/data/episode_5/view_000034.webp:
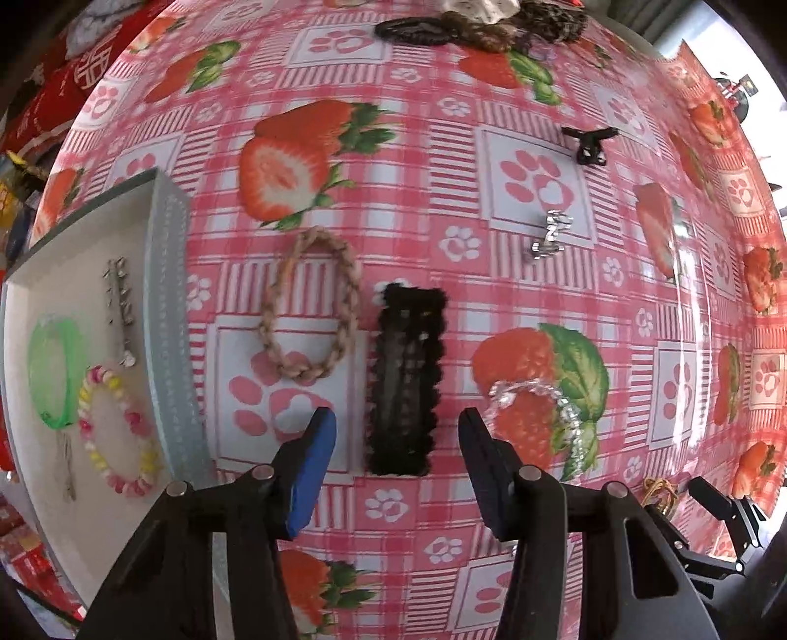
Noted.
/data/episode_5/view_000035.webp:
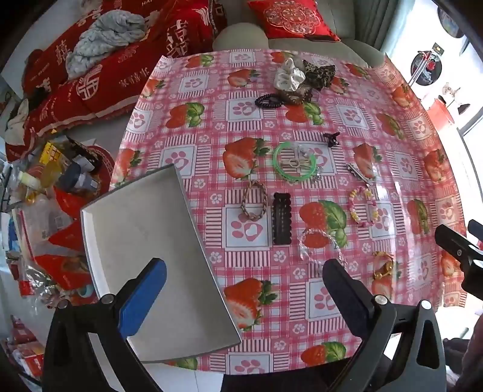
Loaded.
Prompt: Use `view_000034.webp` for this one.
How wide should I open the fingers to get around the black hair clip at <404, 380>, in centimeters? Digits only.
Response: 2.7

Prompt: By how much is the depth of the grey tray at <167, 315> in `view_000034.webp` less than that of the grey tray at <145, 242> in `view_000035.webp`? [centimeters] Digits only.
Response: 17.7

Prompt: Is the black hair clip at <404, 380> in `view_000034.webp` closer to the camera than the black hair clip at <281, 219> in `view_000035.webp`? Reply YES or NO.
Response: YES.

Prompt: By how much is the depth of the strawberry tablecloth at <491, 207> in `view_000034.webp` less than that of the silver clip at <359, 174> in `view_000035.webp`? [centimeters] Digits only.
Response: 16.6

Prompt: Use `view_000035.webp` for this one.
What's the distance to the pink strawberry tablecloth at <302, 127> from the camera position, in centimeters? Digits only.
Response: 33.7

